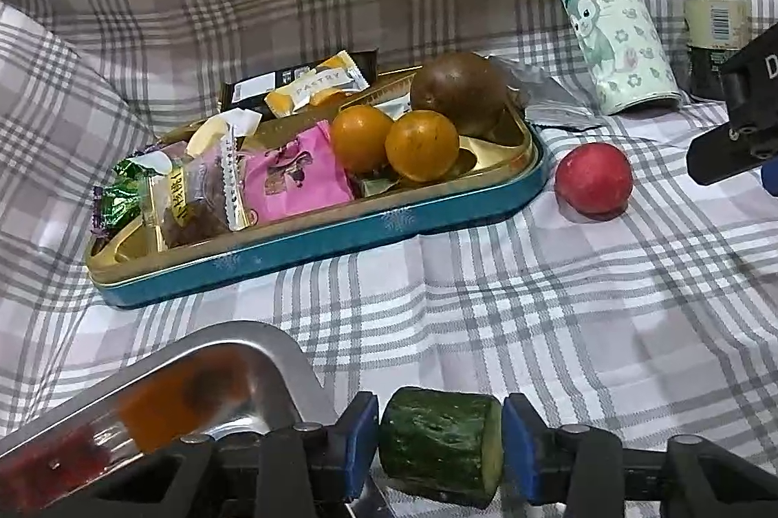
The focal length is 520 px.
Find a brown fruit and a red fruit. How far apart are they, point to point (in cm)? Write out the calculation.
Brown fruit: pixel (460, 92), depth ≈ 29.1 cm
Red fruit: pixel (594, 179), depth ≈ 25.4 cm
Gap across the image ≈ 9.1 cm
Depth gap = 29.1 − 25.4 = 3.7 cm
Straight-line distance = √(gap across the image² + depth gap²) = √(9.1² + 3.7²) = 9.8 cm
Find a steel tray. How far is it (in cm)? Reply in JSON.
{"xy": [271, 363], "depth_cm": 18.9}
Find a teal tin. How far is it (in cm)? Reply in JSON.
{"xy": [326, 243], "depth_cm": 27.1}
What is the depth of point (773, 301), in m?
0.206
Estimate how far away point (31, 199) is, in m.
0.286
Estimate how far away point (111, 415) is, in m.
0.187
